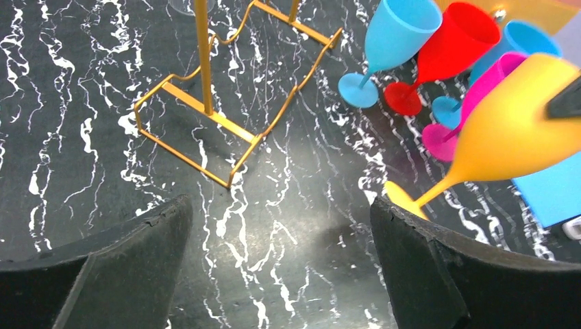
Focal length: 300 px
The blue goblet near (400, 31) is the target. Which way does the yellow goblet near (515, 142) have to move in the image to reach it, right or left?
left
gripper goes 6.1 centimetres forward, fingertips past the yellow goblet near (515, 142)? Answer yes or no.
no
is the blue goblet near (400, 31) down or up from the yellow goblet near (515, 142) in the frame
up
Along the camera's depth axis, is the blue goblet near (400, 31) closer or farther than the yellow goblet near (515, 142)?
farther
